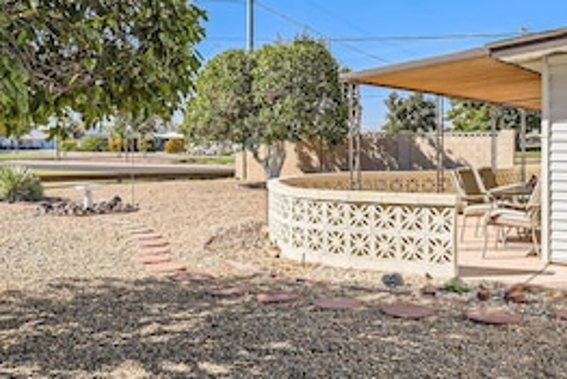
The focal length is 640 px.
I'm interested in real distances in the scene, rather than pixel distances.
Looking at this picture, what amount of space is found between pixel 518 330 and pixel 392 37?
2869 cm

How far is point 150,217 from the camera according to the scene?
13.4 m

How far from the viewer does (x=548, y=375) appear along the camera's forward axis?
161 inches

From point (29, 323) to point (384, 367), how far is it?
3093mm

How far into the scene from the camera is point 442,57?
7.63 metres

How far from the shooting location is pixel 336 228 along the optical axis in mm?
7613

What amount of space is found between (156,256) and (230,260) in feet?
3.81

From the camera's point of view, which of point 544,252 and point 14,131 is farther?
point 544,252

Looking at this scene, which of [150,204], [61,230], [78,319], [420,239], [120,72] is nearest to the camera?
[120,72]

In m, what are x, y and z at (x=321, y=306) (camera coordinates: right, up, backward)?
(0.36, -1.03, -5.85)

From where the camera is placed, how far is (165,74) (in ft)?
14.6

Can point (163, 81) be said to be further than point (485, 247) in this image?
No

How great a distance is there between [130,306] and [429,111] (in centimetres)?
3744

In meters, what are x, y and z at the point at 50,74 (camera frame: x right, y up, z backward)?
(-1.57, 0.80, -4.45)

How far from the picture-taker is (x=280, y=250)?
877cm

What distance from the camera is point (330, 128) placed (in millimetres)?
20857

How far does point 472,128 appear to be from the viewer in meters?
35.3

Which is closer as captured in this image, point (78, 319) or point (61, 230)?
point (78, 319)

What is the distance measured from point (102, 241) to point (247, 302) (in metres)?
4.81

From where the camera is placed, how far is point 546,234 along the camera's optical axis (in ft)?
23.8

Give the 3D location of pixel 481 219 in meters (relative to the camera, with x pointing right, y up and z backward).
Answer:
(3.42, -0.50, -10.82)

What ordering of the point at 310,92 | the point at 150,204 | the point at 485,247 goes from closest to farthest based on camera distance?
1. the point at 485,247
2. the point at 150,204
3. the point at 310,92

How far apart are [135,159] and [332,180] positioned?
31081mm
